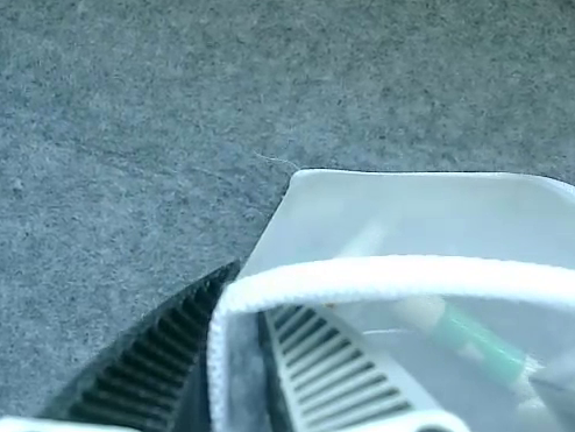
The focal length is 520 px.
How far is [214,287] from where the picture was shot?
120 mm

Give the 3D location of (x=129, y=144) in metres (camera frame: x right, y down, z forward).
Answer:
(-0.084, -0.038, 0.276)

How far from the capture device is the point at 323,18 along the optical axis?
0.290m

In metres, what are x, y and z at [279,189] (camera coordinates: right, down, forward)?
(-0.004, -0.014, 0.279)

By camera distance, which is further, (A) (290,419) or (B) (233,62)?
(B) (233,62)

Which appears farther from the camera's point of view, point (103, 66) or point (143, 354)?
point (103, 66)

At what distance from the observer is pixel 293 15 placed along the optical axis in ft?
0.948

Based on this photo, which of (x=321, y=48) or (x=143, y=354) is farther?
(x=321, y=48)

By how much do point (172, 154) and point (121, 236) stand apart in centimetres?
5.1

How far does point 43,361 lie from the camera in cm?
26.3

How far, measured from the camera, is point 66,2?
28.0 cm

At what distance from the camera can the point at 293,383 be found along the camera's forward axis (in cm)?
9.0

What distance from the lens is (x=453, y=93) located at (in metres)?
0.291

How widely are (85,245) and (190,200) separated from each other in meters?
0.059

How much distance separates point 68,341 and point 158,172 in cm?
9.7

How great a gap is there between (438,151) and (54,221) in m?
0.207

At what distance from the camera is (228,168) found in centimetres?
27.9
